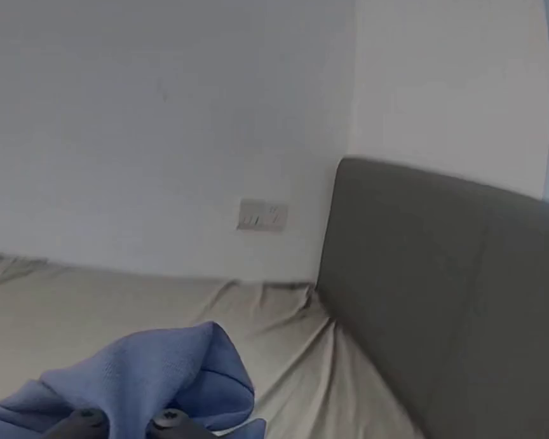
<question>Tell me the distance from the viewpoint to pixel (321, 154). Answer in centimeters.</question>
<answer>132.0</answer>
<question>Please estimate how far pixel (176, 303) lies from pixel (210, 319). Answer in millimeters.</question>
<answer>128</answer>
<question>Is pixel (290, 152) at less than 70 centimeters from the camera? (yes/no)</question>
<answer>no</answer>
